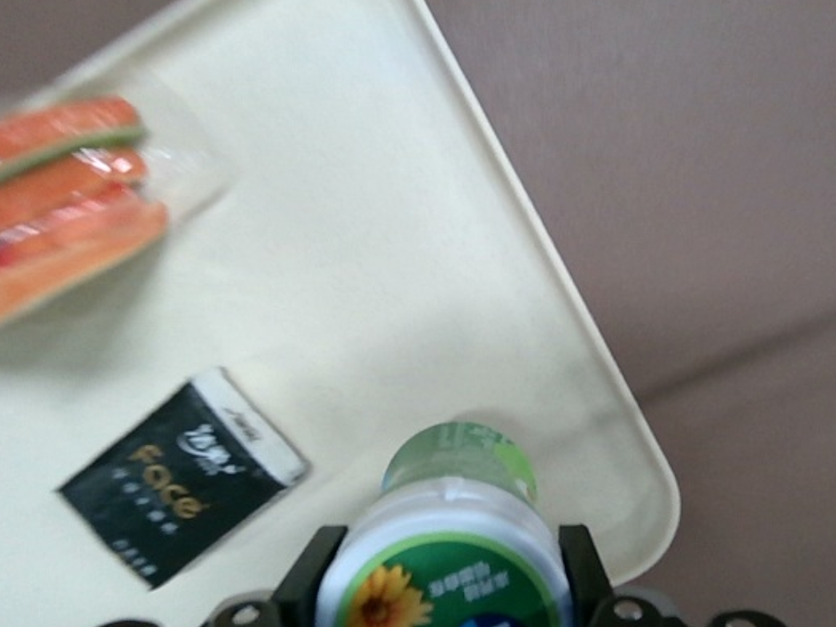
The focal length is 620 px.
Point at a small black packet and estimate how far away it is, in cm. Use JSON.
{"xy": [182, 476], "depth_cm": 22.7}
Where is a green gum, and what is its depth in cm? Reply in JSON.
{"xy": [447, 608], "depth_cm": 11.9}
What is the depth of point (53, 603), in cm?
26.9
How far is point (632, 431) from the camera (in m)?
0.24
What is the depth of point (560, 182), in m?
0.23
